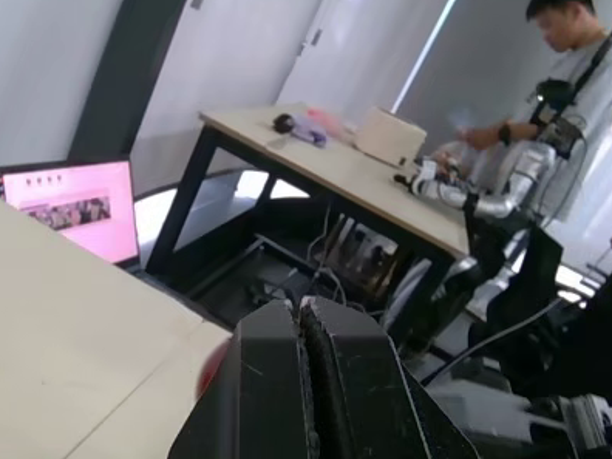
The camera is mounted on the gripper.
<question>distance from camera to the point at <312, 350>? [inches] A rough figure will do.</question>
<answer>Around 3 in</answer>
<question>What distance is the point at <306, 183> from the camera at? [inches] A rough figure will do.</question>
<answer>Around 60 in</answer>
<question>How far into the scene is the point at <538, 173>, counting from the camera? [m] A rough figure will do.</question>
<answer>Around 1.84 m</answer>
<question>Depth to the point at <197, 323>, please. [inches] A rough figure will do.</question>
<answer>Around 26 in</answer>
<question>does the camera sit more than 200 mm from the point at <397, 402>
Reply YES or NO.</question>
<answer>NO</answer>
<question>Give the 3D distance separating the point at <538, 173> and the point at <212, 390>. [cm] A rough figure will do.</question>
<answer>Around 191 cm</answer>
